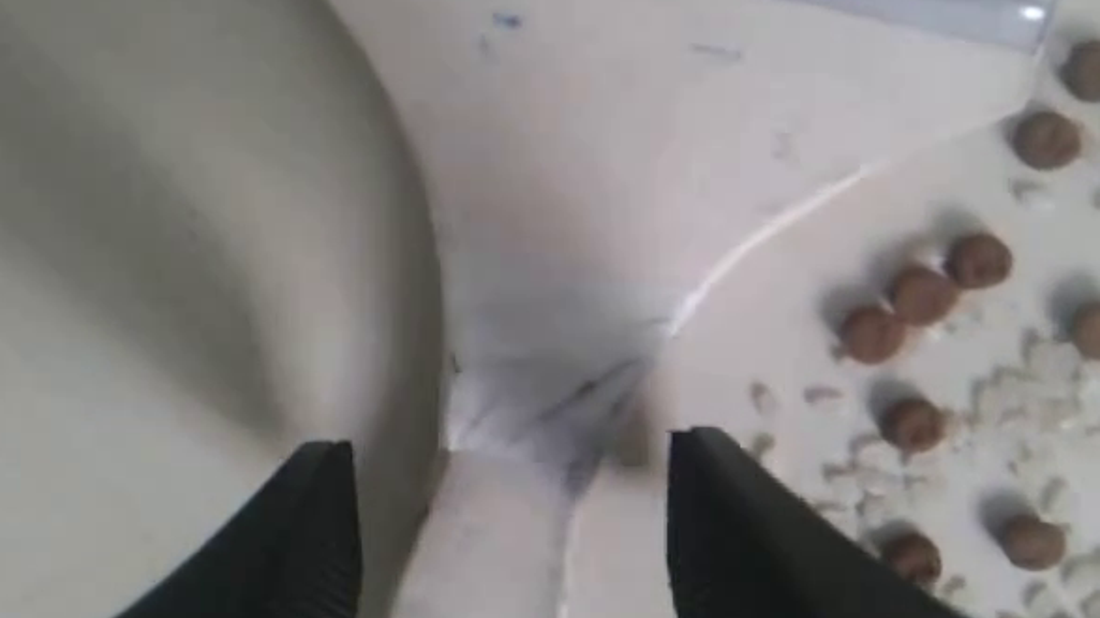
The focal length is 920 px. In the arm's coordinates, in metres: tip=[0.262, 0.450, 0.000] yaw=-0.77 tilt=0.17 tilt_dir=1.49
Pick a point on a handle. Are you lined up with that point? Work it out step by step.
Handle: pixel (520, 304)
Spot straight below the gripper: (510, 497)
Offset right in the image ≈ 0.001 m
Offset up in the image ≈ 0.026 m
Image right, in the arm's axes = (cos(yaw), sin(yaw)) = (cos(-0.77), sin(-0.77)) = (0.718, -0.696)
Image up, in the arm's axes = (-sin(yaw), cos(yaw)) = (0.696, 0.718)
Move = offset right × image right + offset up × image up = 0.001 × (0.718, -0.696) + 0.026 × (0.696, 0.718) = (0.019, 0.018) m
New position = tip + move = (0.262, 0.450) + (0.019, 0.018) = (0.281, 0.468) m
Length of the move = √(0.019² + 0.018²) = 0.026 m
Lined up (within 0.02 m)? 0.026 ≥ 0.02, so no
